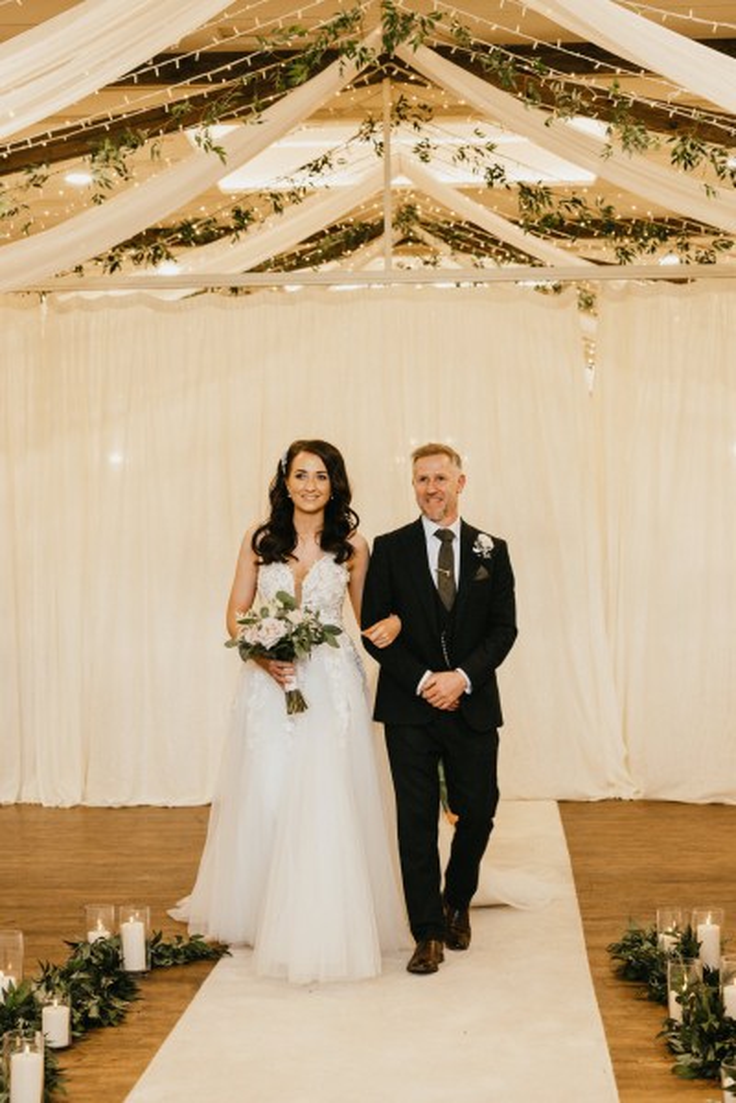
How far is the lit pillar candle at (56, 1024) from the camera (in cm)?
389.5
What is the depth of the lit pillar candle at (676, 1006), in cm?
400.0
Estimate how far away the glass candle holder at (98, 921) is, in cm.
462.9
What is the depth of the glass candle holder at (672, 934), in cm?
446.9
